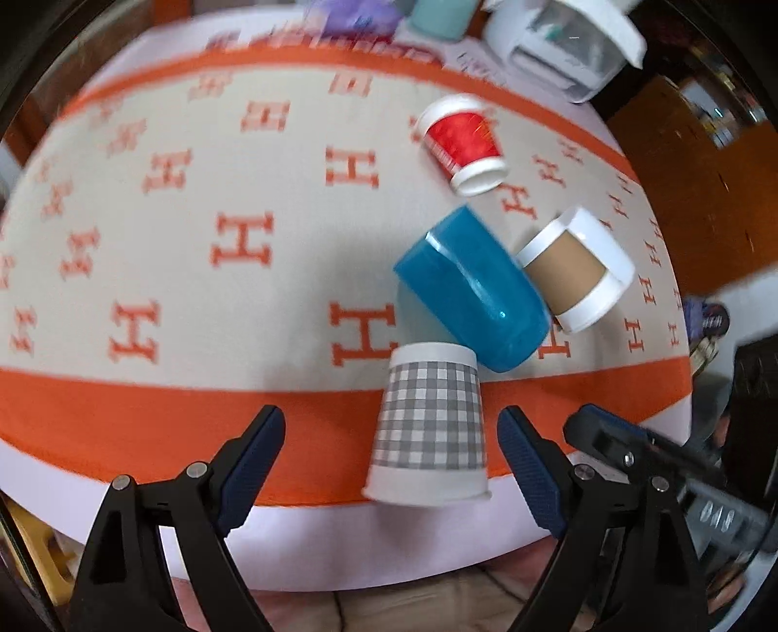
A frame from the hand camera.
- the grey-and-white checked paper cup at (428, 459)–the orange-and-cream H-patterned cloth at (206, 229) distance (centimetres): 21
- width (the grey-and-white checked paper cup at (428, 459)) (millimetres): 57
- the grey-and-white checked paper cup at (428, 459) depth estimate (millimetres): 132
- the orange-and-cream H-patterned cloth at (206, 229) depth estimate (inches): 7
